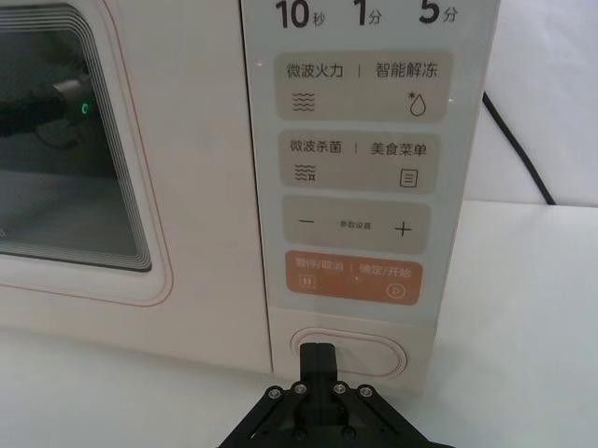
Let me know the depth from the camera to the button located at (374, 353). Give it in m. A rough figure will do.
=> 0.18 m
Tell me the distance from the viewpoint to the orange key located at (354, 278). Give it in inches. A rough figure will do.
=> 6 in
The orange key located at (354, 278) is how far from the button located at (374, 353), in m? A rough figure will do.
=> 0.04 m
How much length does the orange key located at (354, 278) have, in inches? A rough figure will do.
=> 2 in
